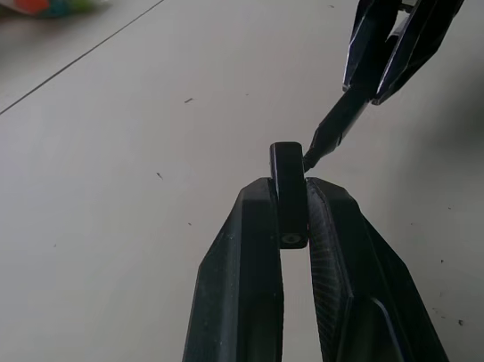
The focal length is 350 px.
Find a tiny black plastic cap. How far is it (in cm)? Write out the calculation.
Location: (287, 193)
Edges: (284, 142), (296, 248)
Size in pixels = √((296 − 284)² + (248 − 142)²) = 107 px
Actual size ≈ 3.1 cm
Depth = focal length × actual size / size in pixels = 350 × 3.1 / 107 = 10.1 cm
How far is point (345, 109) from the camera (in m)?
0.136
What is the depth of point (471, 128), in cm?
17.1
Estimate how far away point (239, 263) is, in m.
0.063
